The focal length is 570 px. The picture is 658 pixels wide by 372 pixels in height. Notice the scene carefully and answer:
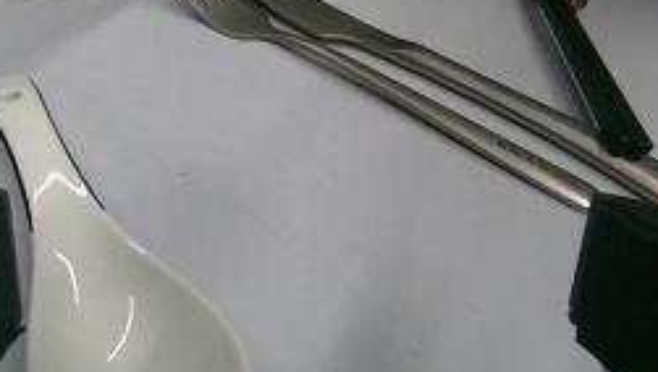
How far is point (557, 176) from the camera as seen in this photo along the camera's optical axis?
8.08 inches

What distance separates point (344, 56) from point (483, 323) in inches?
4.25

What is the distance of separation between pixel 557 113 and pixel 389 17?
0.078 metres

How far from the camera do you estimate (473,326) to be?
16.1cm

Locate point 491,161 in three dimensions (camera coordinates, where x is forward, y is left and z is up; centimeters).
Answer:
(20.6, -5.5, 0.9)

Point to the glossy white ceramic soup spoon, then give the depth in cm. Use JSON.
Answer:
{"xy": [116, 341], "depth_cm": 12.0}

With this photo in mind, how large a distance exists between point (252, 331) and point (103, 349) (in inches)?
1.49

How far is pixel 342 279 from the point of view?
0.159 metres

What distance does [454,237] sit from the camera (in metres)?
0.180

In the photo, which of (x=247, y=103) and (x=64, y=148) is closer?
(x=64, y=148)

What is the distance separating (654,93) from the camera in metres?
0.261

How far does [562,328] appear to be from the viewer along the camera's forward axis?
168mm

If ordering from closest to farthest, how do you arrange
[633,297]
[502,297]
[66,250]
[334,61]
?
[633,297] → [66,250] → [502,297] → [334,61]

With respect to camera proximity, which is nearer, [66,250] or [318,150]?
[66,250]

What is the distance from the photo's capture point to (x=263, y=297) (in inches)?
5.86

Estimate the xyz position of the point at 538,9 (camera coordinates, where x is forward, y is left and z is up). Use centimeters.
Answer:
(28.5, -9.8, 8.4)

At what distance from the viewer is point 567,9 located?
26.8cm

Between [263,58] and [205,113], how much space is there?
0.126 ft
